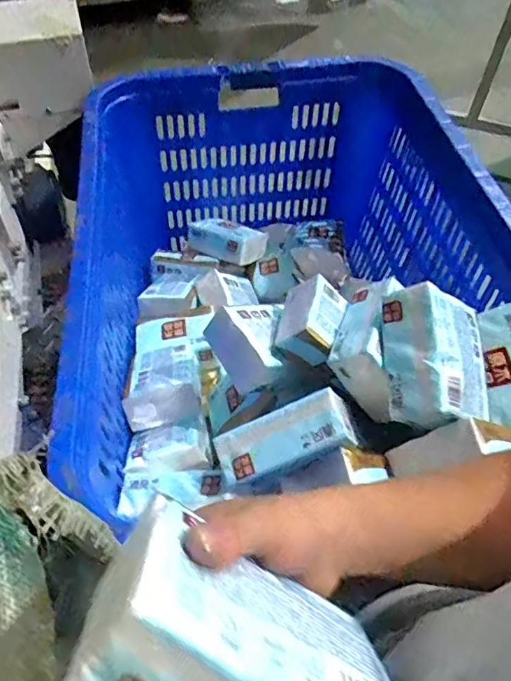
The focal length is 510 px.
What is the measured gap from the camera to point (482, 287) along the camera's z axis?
24.80 inches

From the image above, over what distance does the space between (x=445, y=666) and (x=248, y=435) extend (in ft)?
0.877

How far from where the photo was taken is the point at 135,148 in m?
0.814

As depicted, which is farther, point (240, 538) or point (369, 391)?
point (369, 391)

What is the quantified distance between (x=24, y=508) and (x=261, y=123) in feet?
2.392

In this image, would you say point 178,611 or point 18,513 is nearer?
point 178,611

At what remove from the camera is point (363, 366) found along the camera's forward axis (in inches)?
18.51

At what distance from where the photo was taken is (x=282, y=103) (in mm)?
835

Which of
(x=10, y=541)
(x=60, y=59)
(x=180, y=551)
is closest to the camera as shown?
(x=180, y=551)

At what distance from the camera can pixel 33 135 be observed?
783mm

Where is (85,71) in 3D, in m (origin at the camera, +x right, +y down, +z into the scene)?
(-0.257, -0.408, 0.742)

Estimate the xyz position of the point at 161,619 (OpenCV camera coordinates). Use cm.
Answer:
(-3.2, 9.4, 17.4)

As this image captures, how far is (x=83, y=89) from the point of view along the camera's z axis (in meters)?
0.761

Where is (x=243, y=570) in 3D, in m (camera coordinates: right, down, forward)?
(-0.006, 0.099, 0.224)

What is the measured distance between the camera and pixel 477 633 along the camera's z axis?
22.2 cm

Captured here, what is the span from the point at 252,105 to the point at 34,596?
0.771m

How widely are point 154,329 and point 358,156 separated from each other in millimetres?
465

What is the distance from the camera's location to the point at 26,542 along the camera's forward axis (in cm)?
29.8

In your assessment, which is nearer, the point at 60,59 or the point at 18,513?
the point at 18,513

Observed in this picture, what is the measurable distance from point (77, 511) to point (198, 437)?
242 millimetres

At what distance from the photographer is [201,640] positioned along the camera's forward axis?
177mm

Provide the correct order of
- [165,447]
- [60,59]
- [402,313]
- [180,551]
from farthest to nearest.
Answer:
[60,59], [165,447], [402,313], [180,551]

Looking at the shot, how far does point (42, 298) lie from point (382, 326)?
0.570 m
